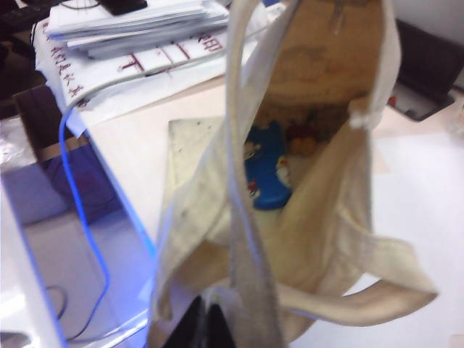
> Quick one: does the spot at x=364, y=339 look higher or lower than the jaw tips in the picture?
lower
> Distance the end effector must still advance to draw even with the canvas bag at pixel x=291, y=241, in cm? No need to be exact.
approximately 19 centimetres
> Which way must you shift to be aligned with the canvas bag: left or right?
right
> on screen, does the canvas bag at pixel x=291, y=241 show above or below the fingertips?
above
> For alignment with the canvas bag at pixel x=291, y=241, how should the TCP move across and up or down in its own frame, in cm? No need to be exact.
6 centimetres right and 15 centimetres down
